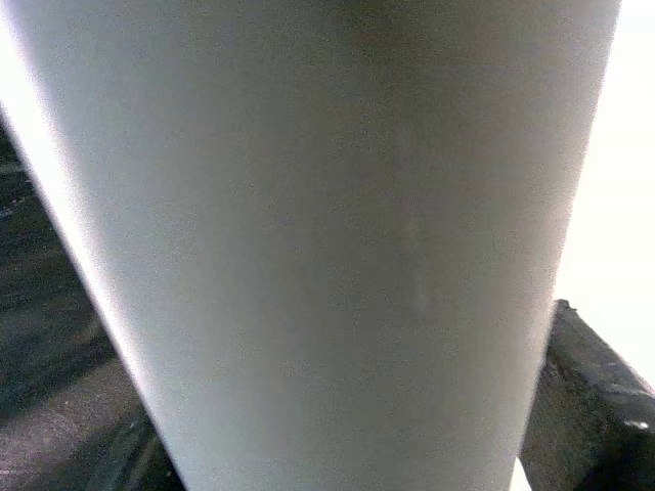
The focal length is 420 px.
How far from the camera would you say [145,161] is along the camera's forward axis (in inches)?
1.59

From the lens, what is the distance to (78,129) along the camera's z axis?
0.040 m

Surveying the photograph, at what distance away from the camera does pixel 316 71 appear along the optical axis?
3.5cm

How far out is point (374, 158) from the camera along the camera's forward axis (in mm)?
38

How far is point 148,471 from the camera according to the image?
0.212 feet

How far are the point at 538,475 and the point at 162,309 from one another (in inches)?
2.68

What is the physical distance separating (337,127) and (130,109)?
1.9 cm

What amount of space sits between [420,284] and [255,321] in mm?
18

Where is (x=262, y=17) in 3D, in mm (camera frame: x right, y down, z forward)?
(-5, -18, 34)

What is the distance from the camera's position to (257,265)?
4.3cm

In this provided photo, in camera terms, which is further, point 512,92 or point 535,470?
point 535,470

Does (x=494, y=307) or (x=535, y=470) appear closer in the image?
(x=494, y=307)

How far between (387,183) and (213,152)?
0.055ft

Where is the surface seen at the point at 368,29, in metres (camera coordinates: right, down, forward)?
(0.003, -0.018, 0.034)

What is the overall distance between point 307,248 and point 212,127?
0.047ft

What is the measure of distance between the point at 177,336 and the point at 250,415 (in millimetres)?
15

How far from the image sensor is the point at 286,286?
0.043 m

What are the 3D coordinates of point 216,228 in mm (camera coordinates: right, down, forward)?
(-12, -2, 44)

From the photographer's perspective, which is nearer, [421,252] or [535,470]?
[421,252]

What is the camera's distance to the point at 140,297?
51 millimetres

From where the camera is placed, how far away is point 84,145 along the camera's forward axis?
0.135 feet
